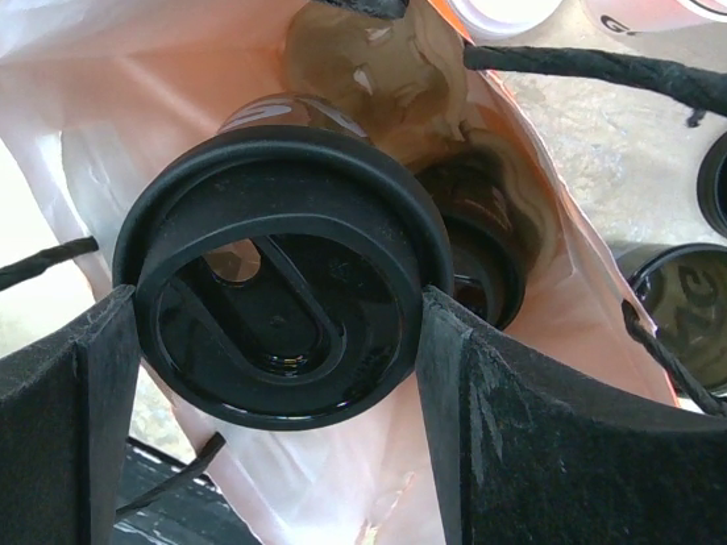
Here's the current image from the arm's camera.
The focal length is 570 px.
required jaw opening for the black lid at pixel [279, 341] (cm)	7.6
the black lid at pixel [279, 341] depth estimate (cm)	15.2
